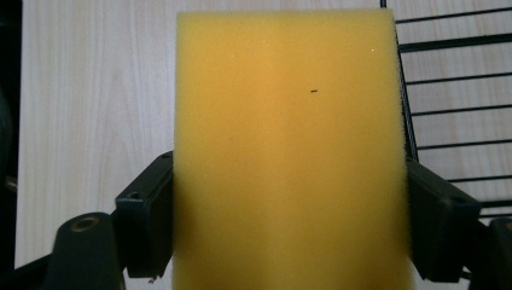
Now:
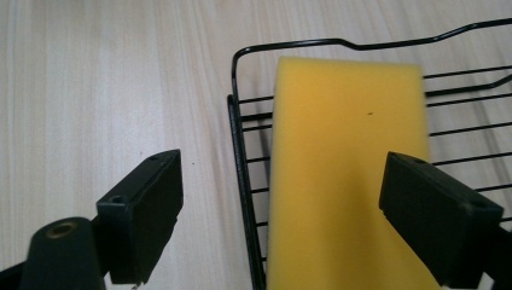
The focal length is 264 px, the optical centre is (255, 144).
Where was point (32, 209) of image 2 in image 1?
[158, 130]
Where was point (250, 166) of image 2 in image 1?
hidden
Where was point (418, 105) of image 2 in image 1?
moved
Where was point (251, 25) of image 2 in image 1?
out of view
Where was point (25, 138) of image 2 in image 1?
[148, 62]
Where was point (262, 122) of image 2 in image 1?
hidden
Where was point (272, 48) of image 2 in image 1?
out of view
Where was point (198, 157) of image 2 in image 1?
hidden
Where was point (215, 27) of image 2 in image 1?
out of view
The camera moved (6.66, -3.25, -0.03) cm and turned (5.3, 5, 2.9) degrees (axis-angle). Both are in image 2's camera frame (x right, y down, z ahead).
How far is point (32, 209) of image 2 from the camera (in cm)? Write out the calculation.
Match in image 1: (158, 130)
Lens distortion: small
With the camera's turn undone = (158, 130) rotated by (-5.3, -5, -2.9) degrees = (131, 160)
Shift in x = 131 - 32 = 99 px
Pixels from centre = 131 - 255 = -124 px
Depth = (focal length * move right - pixels from centre * move ahead) / shift = (264 * 6.66 - (-124) * (-0.03)) / 99 = (1758.24 - 3.72) / 99 = 1754.52 / 99 = 17.7 cm
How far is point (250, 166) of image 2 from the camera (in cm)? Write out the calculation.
Match in image 1: hidden, so can't triangulate
Depth by eye ~ 18.2 cm
